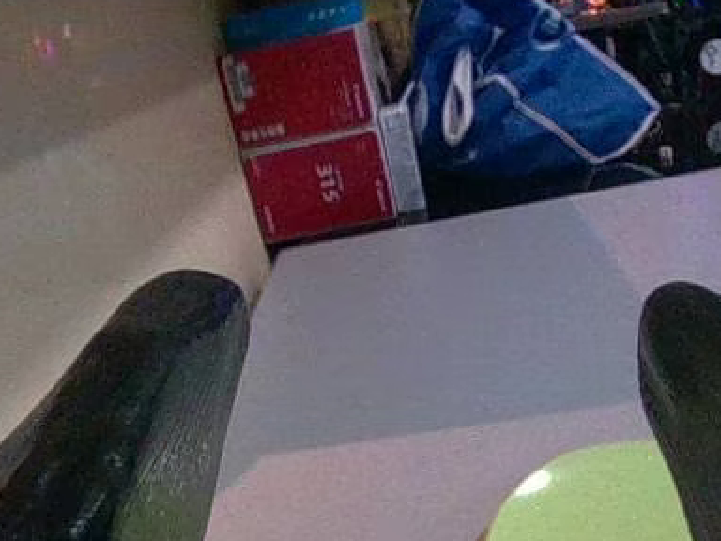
**Estimate the real-world distance between pixel (701, 481) and pixel (269, 138). Roughly is fine. Write numbers in words.**
Seventy-three centimetres.

**How far does pixel (98, 466) lie from the point of view of this shot? Roughly is fine. Write numbers in words.**
Six centimetres.

**In this photo, does pixel (383, 508) lie less than 10 centimetres from the point the shot was taken from? Reply YES or NO.**
NO.

**Which is further off, pixel (323, 62) or pixel (701, 481)?**
Pixel (323, 62).

